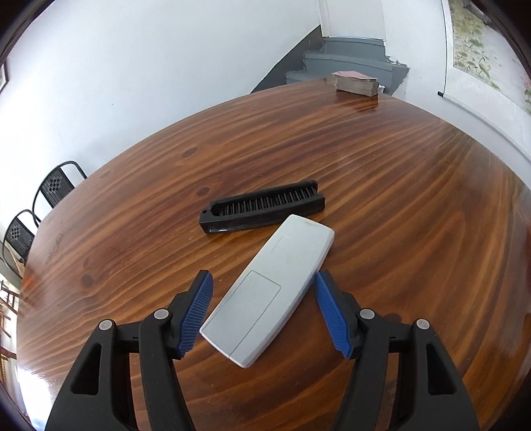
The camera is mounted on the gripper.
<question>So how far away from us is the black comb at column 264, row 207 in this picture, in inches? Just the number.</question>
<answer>6.3</answer>
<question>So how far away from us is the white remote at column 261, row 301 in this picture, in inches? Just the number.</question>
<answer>4.3</answer>
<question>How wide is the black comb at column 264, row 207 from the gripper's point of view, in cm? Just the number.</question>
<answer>3.0</answer>
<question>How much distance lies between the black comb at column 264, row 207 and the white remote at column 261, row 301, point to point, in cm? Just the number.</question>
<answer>7.6</answer>
